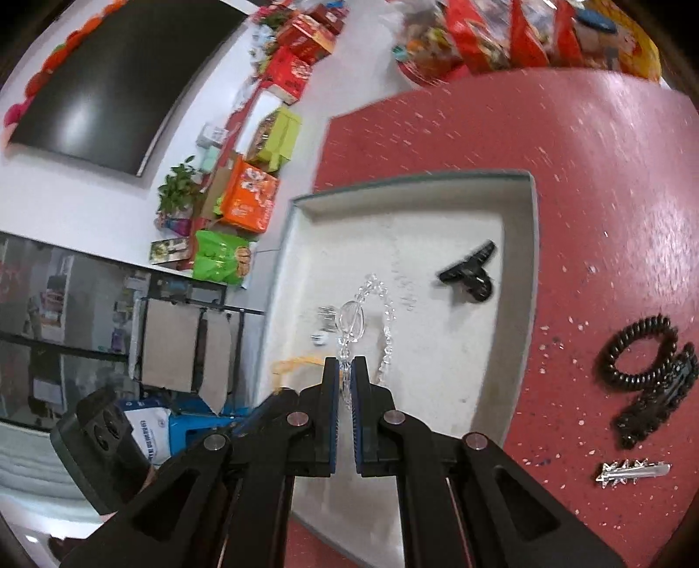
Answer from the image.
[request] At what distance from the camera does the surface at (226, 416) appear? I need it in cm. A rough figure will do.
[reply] 96 centimetres
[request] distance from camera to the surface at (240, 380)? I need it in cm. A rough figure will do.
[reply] 131 centimetres
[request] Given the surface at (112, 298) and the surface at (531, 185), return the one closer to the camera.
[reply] the surface at (531, 185)
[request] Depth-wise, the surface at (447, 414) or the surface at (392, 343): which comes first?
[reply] the surface at (447, 414)
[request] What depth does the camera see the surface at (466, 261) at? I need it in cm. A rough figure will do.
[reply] 15 centimetres
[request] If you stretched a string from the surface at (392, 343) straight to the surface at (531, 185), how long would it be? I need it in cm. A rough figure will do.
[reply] 14 centimetres
